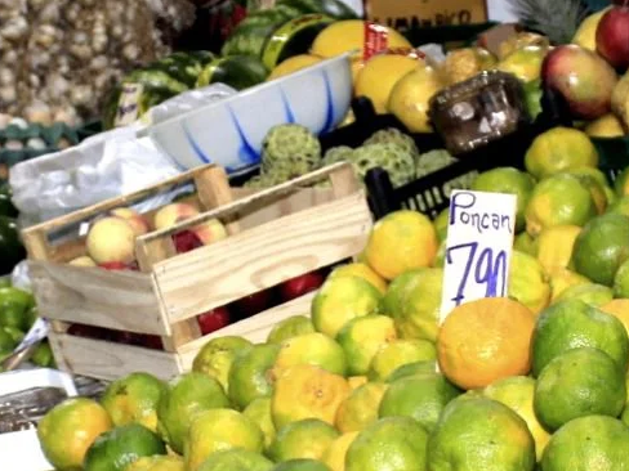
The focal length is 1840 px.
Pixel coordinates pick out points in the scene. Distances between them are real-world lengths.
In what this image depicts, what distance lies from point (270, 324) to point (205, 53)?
68.5 inches

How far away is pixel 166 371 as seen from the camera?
2.83 meters

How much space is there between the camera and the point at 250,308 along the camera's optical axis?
2.93m

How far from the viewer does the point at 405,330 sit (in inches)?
101

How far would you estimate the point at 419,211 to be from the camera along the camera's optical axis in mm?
3115

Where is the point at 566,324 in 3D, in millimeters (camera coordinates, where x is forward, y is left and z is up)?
(2133, -286, -102)

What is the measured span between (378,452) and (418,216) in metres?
0.84

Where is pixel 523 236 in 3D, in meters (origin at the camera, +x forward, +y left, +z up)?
(2.92, -0.33, 0.00)

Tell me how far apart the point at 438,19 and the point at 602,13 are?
245 cm

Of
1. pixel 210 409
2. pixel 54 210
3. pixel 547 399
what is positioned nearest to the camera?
pixel 547 399

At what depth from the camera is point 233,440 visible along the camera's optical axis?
7.65ft

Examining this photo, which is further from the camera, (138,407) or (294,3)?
(294,3)

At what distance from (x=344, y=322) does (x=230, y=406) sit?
206 mm

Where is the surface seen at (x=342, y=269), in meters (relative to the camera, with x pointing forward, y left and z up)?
(2.79, -0.04, -0.05)

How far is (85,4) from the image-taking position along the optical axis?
23.3 feet

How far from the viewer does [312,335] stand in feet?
8.38

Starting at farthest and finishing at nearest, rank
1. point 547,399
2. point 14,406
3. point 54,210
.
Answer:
point 54,210
point 14,406
point 547,399

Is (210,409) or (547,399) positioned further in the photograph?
(210,409)

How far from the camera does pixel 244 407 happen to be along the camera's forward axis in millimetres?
2564

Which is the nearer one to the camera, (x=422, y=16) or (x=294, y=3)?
(x=294, y=3)

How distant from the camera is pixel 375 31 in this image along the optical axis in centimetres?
383

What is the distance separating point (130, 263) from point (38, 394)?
0.90 feet

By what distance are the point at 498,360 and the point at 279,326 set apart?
644mm
